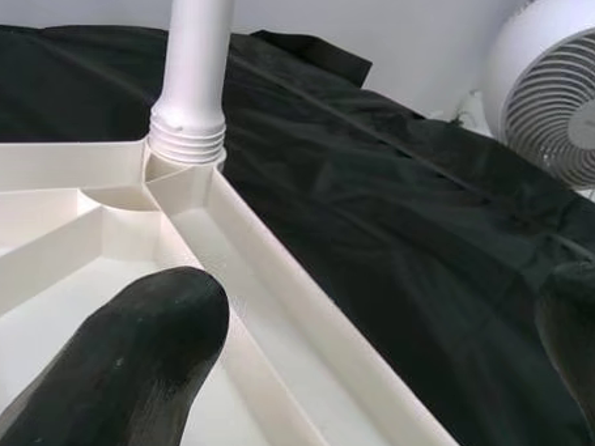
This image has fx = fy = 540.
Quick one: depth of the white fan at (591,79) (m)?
Maybe 0.732 m.
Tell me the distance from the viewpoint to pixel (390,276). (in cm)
The camera is 36.2 cm from pixel (390,276).
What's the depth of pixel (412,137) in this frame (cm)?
Approximately 61.8 cm.
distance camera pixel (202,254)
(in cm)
The depth is 33.4 cm.
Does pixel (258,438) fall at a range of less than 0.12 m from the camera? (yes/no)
No
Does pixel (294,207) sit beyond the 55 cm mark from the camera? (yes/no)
No
